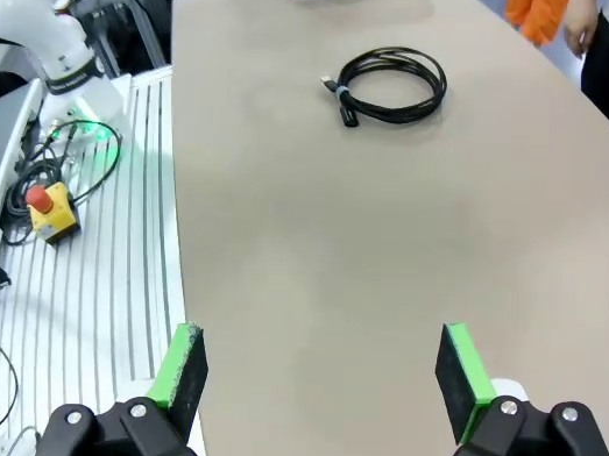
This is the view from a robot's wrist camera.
**Question:** How far into the scene is the spot at <30, 76>, counting from the camera, in millimeters? Return JSON.
**Answer:** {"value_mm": 1728}

**Question:** So which is further, the emergency-stop button at <49, 202> or the spot at <285, 360>? Return JSON.
**Answer:** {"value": "emergency-stop button at <49, 202>"}

**Question:** Distance, the emergency-stop button at <49, 202> to the spot at <176, 35>, in millimeters? Return JSON.
**Answer:** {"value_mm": 399}

**Question:** For this image, determine the depth of the spot at <176, 35>. Use millimeters. Return JSON.
**Answer:** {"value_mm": 742}

**Question:** Find the distance between the spot at <294, 424> and the spot at <285, 360>. Use millimeters. Return JSON.
**Answer:** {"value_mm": 58}

**Question:** Has the spot at <26, 80> got more than 4000 millimetres of space between it and the camera? Return JSON.
**Answer:** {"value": false}

**Question:** As seen in the photo, which lies farther from the camera: the spot at <294, 424> or the spot at <325, 292>? Return JSON.
**Answer:** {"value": "spot at <325, 292>"}

